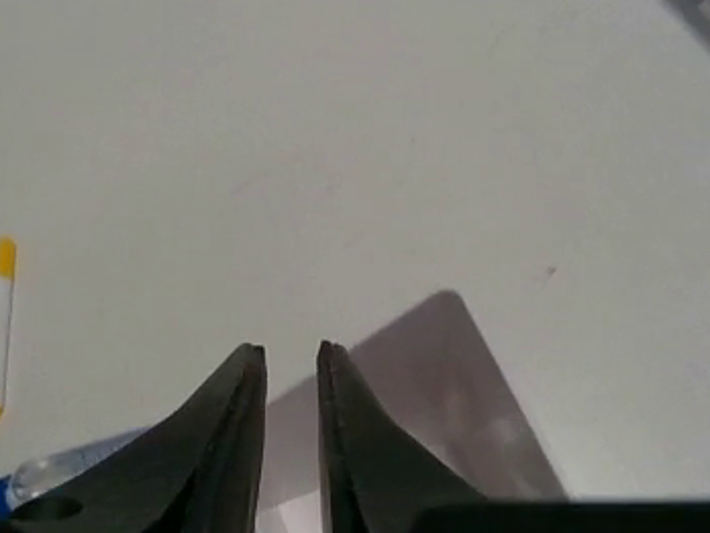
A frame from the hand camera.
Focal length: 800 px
**Question:** Roughly how far is the surface at (509, 252) from the surface at (62, 386) in the actual scene?
**Answer:** 26.1 cm

**Question:** What's the z-distance of the surface at (700, 92) from the camera?
**Answer:** 50.4 cm

**Question:** What's the as-the-crow-flies distance from the surface at (88, 419) to the surface at (700, 92)?
**Answer:** 41.4 cm

**Question:** Determine whether the surface at (62, 386) is positioned at a distance of less than 70 cm from the camera.
**Answer:** yes

